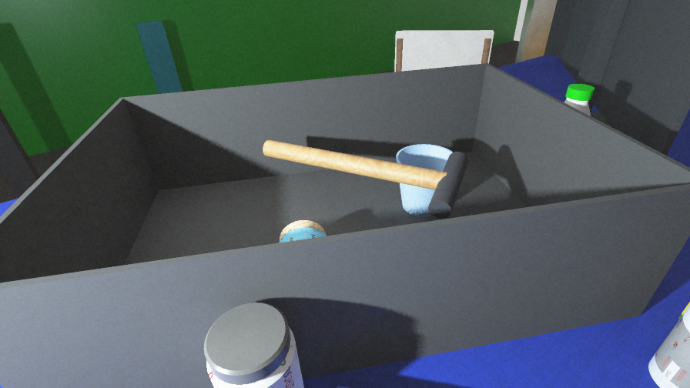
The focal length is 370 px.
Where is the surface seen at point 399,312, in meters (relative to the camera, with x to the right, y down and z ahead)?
(0.048, 0.106, 0.329)

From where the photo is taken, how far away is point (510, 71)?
115.9 centimetres

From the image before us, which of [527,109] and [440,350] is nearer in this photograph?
[440,350]

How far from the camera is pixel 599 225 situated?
311 millimetres

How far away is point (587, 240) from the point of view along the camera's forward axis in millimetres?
319

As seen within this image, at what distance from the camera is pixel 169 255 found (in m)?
0.512

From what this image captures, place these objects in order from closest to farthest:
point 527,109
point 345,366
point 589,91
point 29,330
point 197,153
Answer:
point 29,330
point 345,366
point 589,91
point 527,109
point 197,153

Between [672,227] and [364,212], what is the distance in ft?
1.175

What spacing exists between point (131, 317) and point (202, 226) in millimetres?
294

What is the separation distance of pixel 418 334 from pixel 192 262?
0.217m

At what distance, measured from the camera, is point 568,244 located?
317mm

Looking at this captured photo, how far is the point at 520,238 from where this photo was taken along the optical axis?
0.303 metres

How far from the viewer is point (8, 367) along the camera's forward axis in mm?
285

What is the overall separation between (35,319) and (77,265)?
153 mm

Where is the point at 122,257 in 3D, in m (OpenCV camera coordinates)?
(-0.300, 0.086, 0.500)

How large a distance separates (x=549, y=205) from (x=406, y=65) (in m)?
1.575

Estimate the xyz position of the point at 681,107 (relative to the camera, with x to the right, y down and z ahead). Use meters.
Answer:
(0.405, -0.104, 0.446)

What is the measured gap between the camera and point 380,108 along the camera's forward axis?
64.2 cm

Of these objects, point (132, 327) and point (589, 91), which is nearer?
point (132, 327)

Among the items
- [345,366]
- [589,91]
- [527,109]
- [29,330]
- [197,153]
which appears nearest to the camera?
[29,330]

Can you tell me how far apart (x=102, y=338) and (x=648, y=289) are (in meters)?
0.503

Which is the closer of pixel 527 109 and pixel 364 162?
pixel 364 162

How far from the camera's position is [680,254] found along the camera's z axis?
47.7 cm
